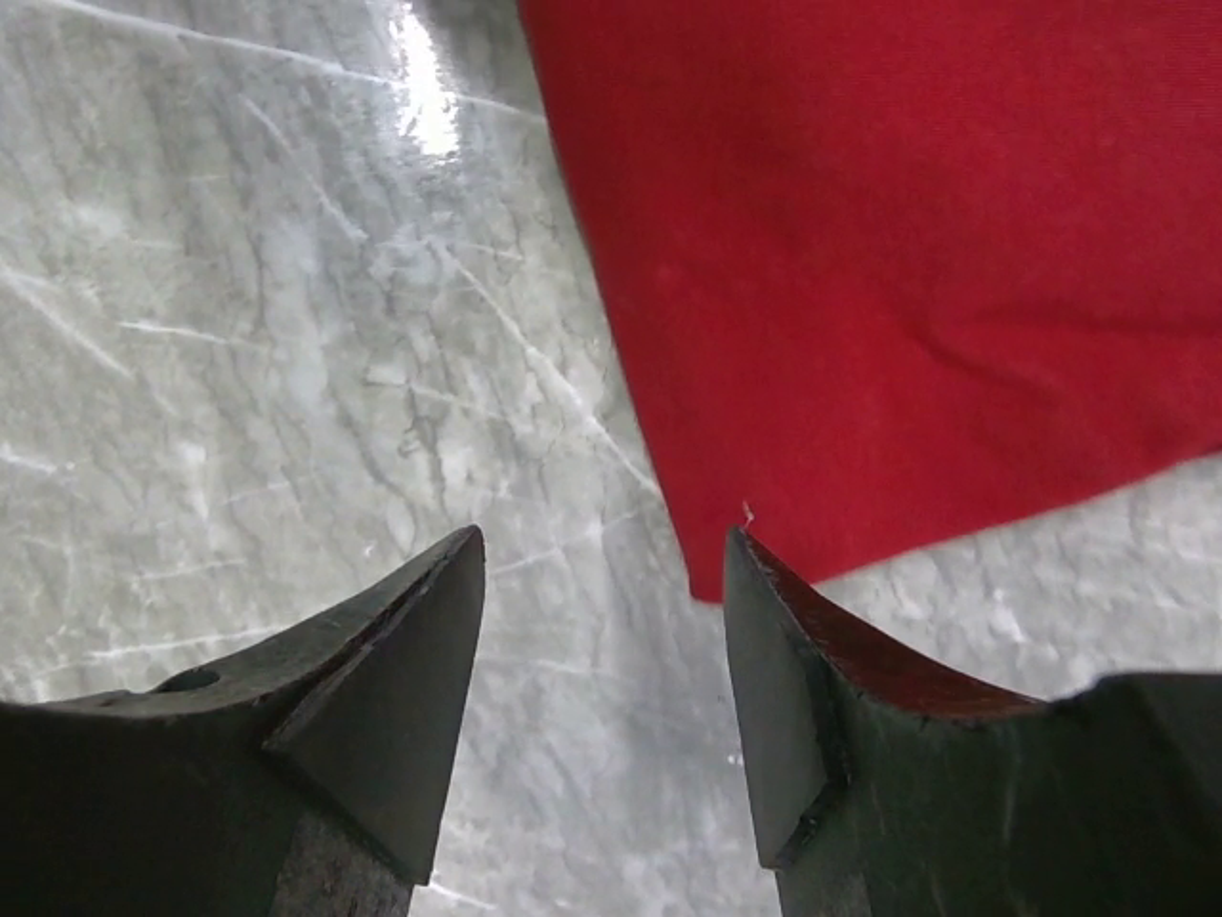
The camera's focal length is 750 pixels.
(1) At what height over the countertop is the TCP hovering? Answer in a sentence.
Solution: I'd estimate 5.7 cm.
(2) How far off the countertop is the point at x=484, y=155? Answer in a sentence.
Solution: Its height is 0.0 cm.
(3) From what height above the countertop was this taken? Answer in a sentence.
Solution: It's 19.7 cm up.
